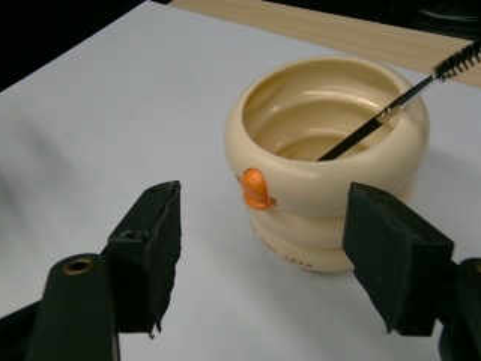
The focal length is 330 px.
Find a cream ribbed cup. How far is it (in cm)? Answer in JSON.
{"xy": [325, 172], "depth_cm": 14.1}
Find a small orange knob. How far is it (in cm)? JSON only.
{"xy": [254, 187], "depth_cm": 15.4}
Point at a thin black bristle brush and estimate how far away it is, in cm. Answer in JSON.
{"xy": [359, 134], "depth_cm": 16.0}
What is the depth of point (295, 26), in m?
0.439
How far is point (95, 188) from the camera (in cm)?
31.4
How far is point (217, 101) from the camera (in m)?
0.345
